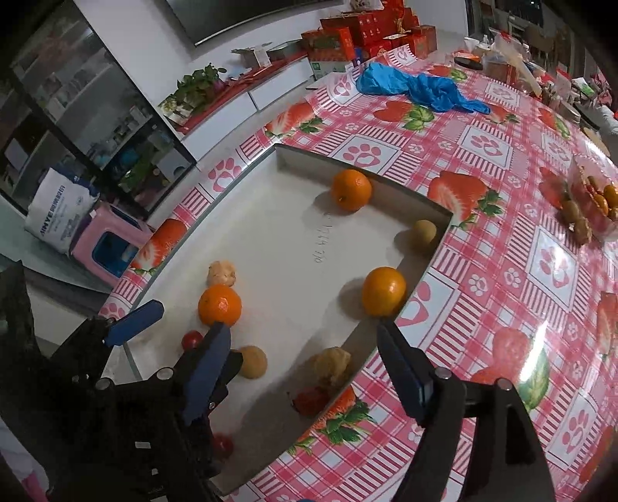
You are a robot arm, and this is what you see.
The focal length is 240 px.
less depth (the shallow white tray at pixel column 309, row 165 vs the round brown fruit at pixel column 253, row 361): round brown fruit
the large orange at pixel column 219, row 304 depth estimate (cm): 18.3
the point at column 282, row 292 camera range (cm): 20.6
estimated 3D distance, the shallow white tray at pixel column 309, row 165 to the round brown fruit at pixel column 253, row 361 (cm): 20.2
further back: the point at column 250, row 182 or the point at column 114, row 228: point at column 114, row 228
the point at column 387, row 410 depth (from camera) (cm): 14.3
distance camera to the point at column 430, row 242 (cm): 16.4
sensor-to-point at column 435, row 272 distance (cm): 17.7
